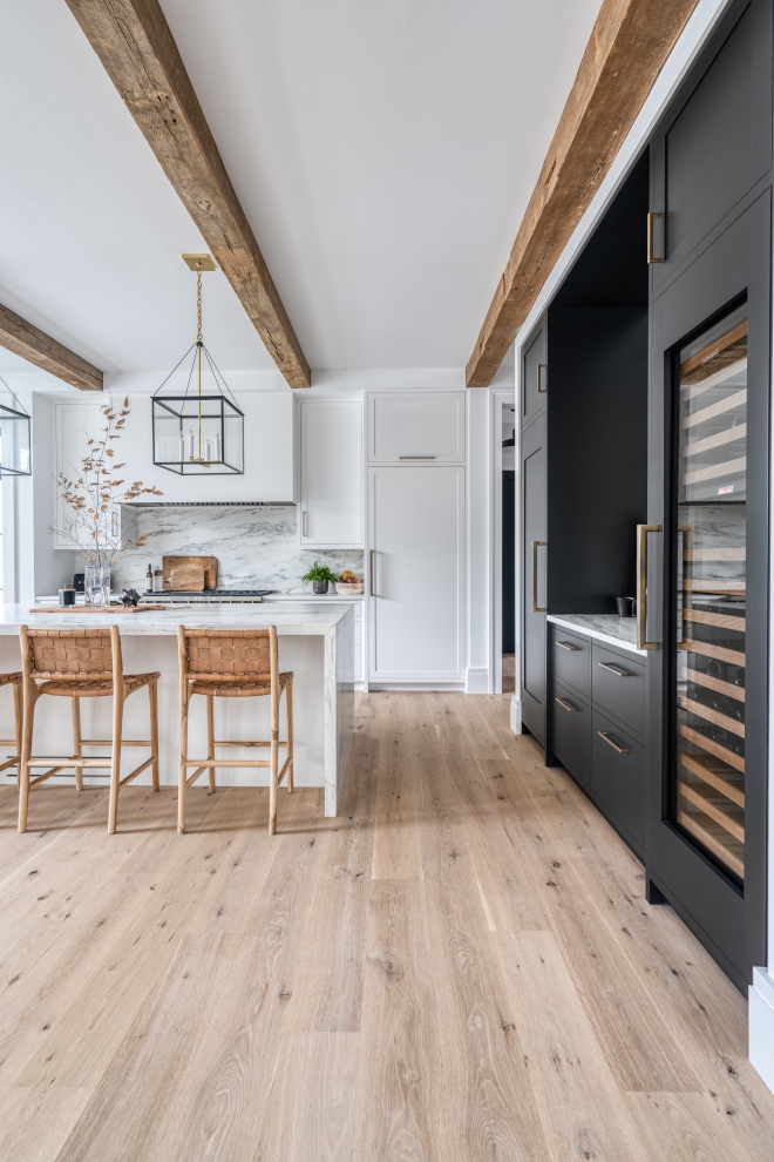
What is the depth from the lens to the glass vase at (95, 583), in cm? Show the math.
Edges: (97, 565), (97, 606)
True size parallel to the image plane ≈ 22.9 cm
Apparent size = 606 - 565 = 41 px
Focal length ≈ 610 px
Distance = focal length * true size / apparent size = 610 * 22.9 / 41 = 340.7 cm
